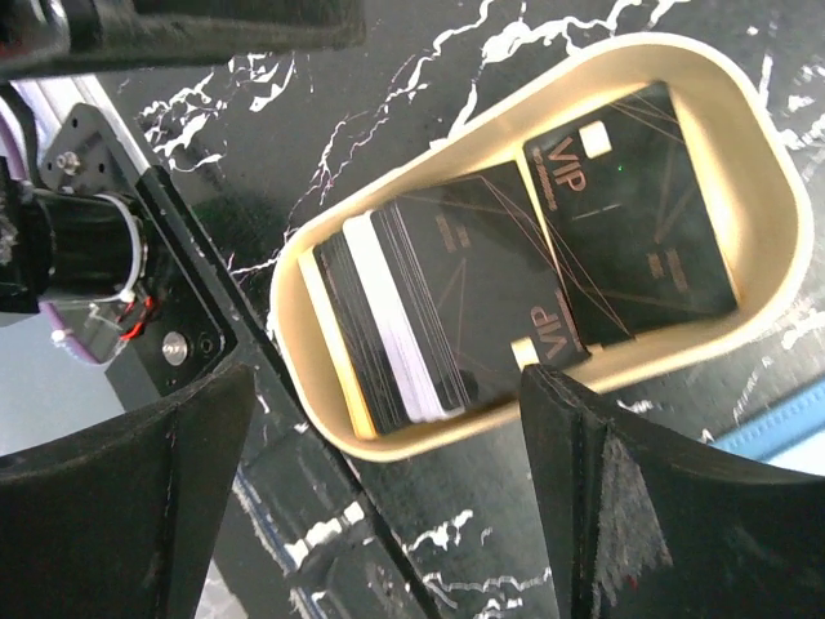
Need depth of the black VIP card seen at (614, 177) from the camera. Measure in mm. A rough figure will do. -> 184
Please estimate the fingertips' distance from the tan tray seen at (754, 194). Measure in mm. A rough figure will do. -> 131
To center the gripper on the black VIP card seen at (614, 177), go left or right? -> right
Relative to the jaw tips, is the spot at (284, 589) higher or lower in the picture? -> lower
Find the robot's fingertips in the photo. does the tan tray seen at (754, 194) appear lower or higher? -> higher
